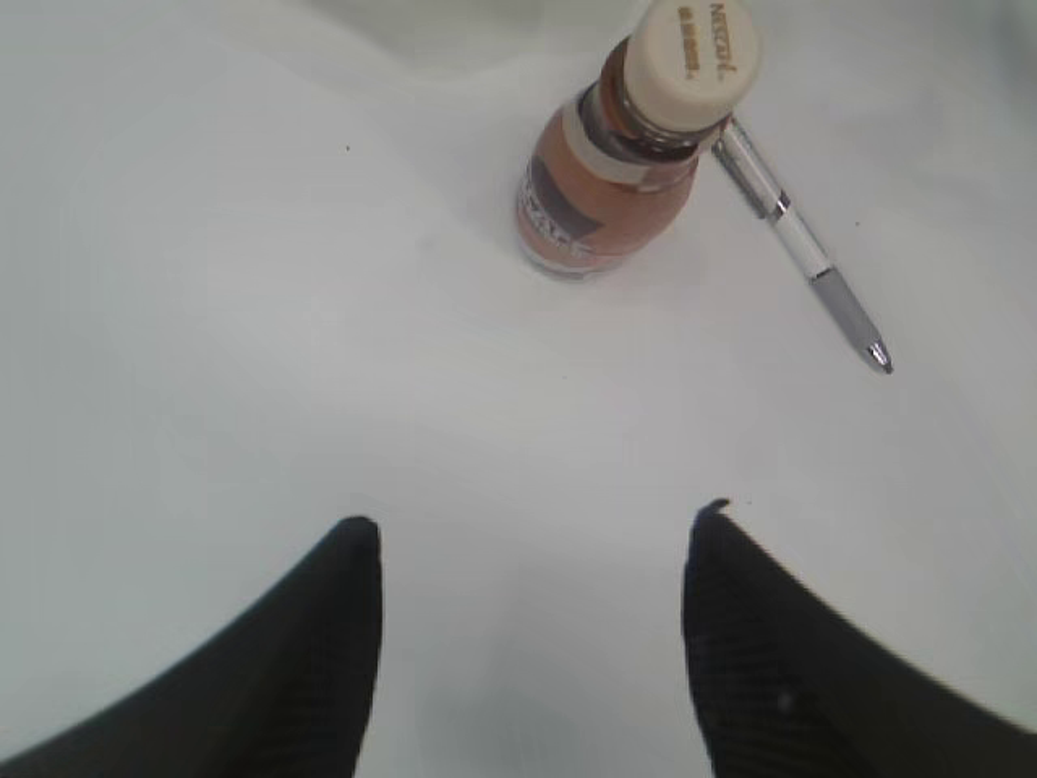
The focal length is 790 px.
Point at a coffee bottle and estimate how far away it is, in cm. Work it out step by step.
Location: (624, 154)
Edges: (587, 88), (692, 180)
Apparent size = sqrt((692 - 587)^2 + (180 - 88)^2) = 140 px
True size: about 4.4 cm
Depth = focal length * true size / apparent size = 790 * 4.4 / 140 = 24.8 cm
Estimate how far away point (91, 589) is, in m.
0.33
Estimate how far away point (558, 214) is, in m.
0.28
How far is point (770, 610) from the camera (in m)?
0.09
